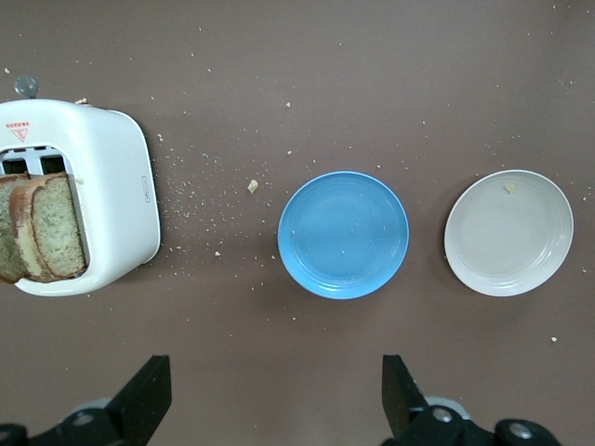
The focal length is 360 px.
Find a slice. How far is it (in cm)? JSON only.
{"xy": [42, 208], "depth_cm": 34.6}
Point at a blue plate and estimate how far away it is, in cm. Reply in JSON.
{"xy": [344, 228], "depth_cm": 55.7}
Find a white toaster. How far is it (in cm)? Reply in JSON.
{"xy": [48, 135], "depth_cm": 37.9}
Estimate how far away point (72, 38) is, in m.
0.510
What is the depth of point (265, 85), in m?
0.524
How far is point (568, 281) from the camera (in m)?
0.581
